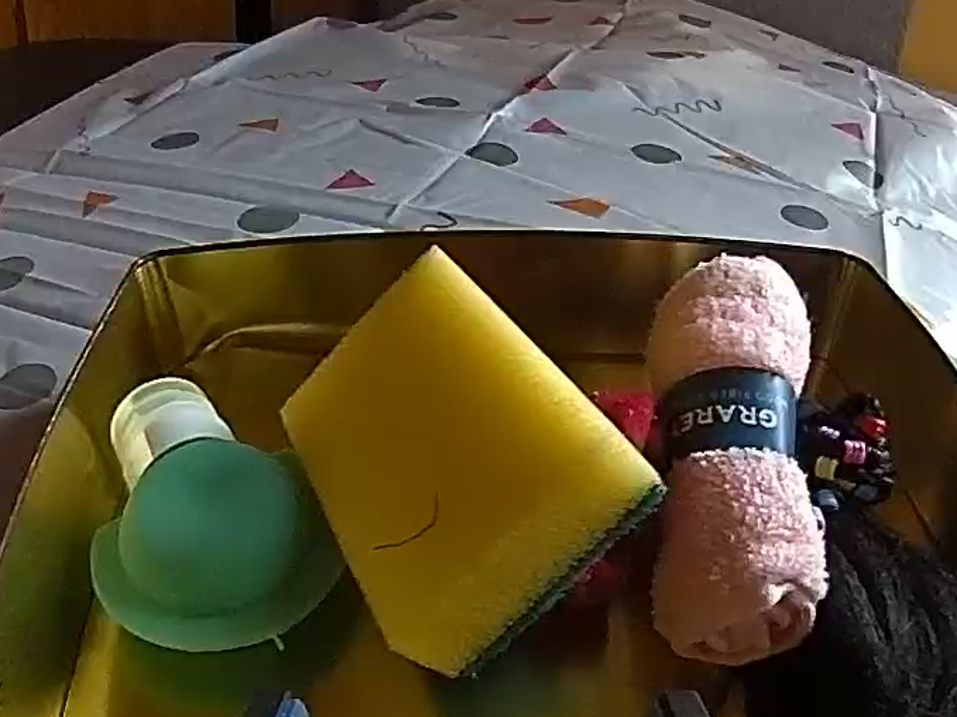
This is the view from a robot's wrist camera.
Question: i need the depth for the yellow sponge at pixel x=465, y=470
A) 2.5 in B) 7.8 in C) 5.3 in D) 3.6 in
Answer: B

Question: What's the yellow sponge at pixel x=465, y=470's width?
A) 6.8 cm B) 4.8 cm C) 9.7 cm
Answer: A

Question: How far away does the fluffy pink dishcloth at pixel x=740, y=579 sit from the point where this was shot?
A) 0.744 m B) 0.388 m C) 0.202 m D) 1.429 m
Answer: C

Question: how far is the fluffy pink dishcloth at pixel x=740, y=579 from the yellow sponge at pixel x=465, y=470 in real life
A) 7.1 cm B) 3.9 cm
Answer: A

